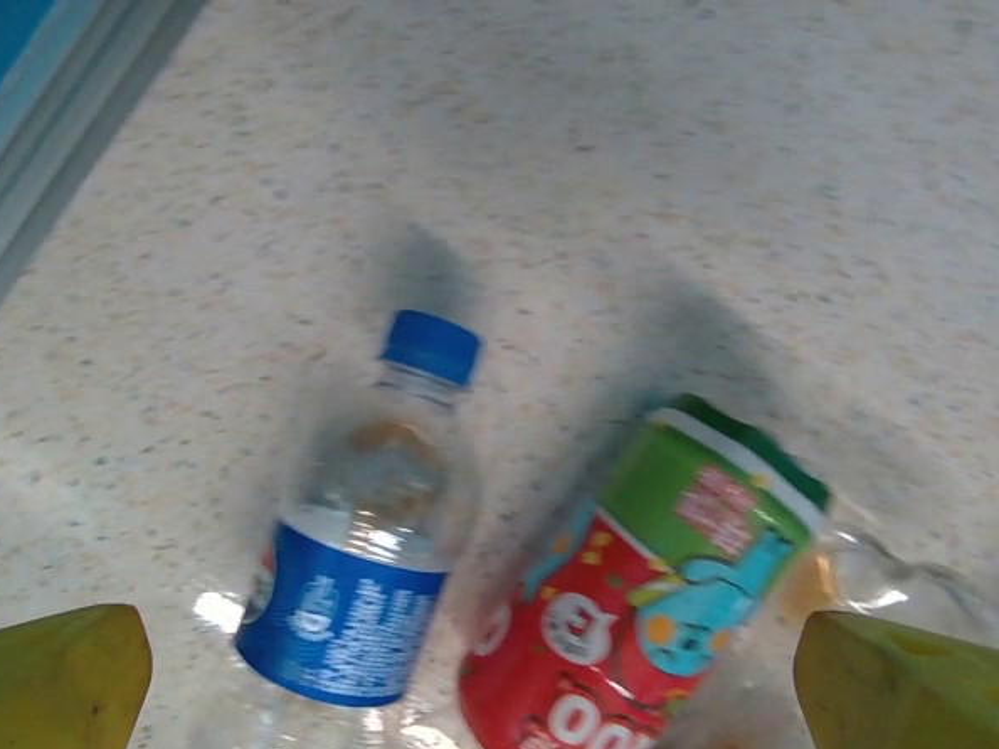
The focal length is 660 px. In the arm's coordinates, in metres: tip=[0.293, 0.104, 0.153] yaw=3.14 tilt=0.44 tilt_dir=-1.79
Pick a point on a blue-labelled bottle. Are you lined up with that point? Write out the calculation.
Blue-labelled bottle: at (364, 573)
Where the gripper would land: (438, 508)
Gap right in the image ≈ -0.021 m
Gap up in the image ≈ -0.015 m
Image right, in the arm's axes = (cos(yaw), sin(yaw)) = (cos(3.14), sin(3.14)) = (-1.000, 0.002)
Image up, in the arm's axes = (-sin(yaw), cos(yaw)) = (-0.002, -1.000)
Move = gap right * image right + gap up * image up = -0.021 * (-1.000, 0.002) + (-0.015) * (-0.002, -1.000) = (0.021, 0.015) m
New position = tip + move = (0.293, 0.104) + (0.021, 0.015) = (0.314, 0.119) m
Length of the move = sqrt(0.021^2 + 0.015^2) = 0.026 m
Lined up (within 0.02 m)? 0.026 >= 0.02, so no
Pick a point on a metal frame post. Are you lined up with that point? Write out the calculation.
Metal frame post: at (24, 185)
Where the gripper would land: (438, 508)
Gap right in the image ≈ -0.139 m
Gap up in the image ≈ 0.104 m
Image right, in the arm's axes = (cos(yaw), sin(yaw)) = (cos(3.14), sin(3.14)) = (-1.000, 0.002)
Image up, in the arm's axes = (-sin(yaw), cos(yaw)) = (-0.002, -1.000)
Move = gap right * image right + gap up * image up = -0.139 * (-1.000, 0.002) + 0.104 * (-0.002, -1.000) = (0.139, -0.104) m
New position = tip + move = (0.293, 0.104) + (0.139, -0.104) = (0.432, 0.000) m
Length of the move = sqrt(0.139^2 + (-0.104)^2) = 0.174 m
Lined up (within 0.02 m)? 0.174 >= 0.02, so no
